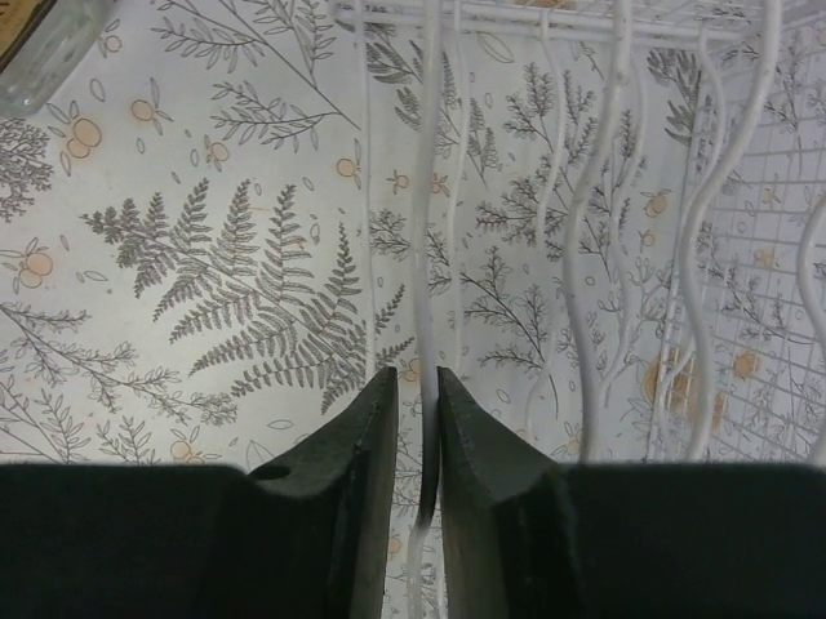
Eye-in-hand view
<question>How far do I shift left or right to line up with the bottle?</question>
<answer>Lining my fingers up with the bottle takes a sideways move of 127mm left.</answer>
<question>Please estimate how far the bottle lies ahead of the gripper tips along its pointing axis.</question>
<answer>To be level with the bottle, the gripper must still advance 106mm.</answer>
